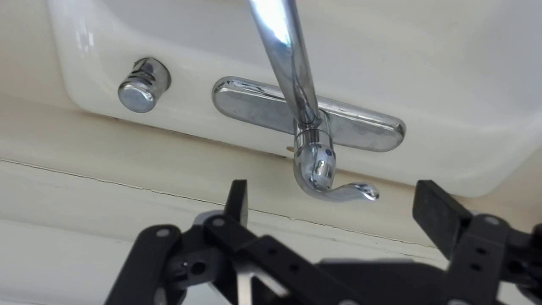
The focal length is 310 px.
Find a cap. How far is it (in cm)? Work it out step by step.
Position in the image: (144, 87)
Opposite edges: (127, 108), (161, 62)
Size in pixels = √((161 - 127)² + (108 - 62)²) = 57 px
Real size ≈ 6.8 cm
Depth = focal length · real size / size in pixels = 310 · 6.8 / 57 = 37.0 cm
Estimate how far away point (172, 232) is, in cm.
10.8
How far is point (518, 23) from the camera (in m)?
0.45
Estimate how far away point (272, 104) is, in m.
0.39
